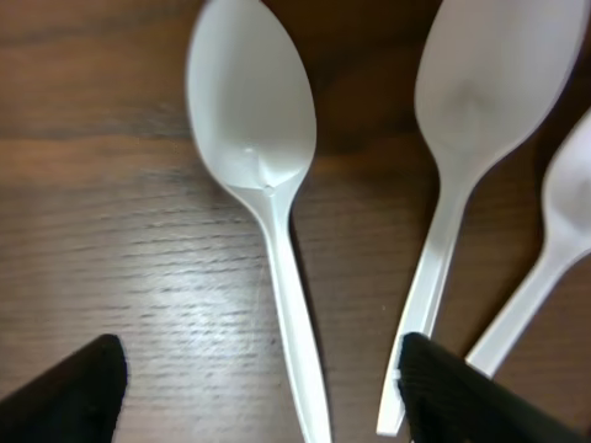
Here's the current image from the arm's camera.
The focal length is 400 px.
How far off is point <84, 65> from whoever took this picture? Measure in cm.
11.7

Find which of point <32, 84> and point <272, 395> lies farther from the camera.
point <272, 395>

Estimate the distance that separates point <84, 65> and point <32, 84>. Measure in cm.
1.9

